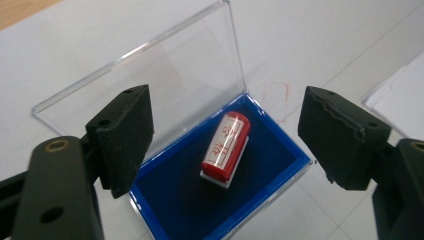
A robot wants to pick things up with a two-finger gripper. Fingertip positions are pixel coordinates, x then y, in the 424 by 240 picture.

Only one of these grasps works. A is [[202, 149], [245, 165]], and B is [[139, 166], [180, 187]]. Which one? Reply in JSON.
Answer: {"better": "A", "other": "misses"}

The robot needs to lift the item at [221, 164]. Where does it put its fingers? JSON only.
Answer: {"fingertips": [[199, 142], [252, 162]]}

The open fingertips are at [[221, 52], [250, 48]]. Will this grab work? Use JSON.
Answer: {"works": true}

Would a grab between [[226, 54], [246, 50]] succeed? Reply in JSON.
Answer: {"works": true}

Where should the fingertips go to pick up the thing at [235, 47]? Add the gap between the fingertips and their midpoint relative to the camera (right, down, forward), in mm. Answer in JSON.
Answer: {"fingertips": [[223, 49], [248, 47]], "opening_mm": 28, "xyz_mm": [26, -79, 239]}

